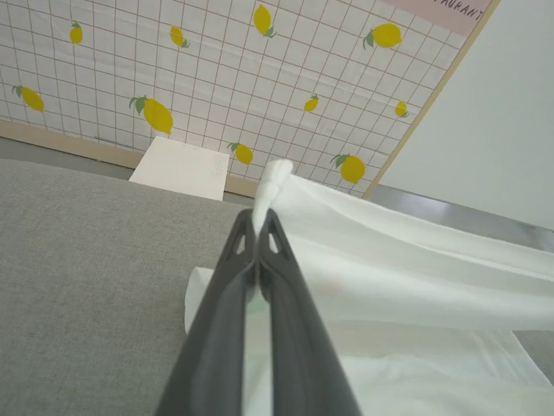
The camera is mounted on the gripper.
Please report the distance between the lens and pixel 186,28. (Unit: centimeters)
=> Roughly 62.2 centimeters.
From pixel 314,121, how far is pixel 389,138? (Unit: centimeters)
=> Looks like 22.9 centimeters.
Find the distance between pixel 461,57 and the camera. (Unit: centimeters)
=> 71.3 centimeters from the camera.
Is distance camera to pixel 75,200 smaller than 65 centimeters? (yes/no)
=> Yes
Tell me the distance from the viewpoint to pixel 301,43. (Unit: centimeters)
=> About 66.7 centimeters from the camera.
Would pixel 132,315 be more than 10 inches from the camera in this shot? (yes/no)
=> No
